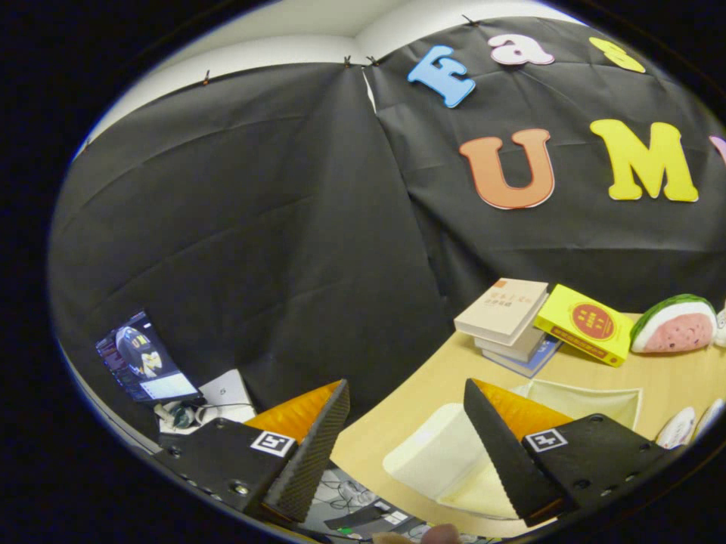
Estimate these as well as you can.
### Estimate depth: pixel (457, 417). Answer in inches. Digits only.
14.9

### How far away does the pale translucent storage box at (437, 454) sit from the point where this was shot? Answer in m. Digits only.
0.308

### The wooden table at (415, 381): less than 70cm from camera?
Yes

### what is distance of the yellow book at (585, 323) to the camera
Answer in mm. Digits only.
368

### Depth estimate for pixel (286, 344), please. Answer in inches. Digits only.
32.3

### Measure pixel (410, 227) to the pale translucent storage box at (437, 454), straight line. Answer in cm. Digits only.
86.2

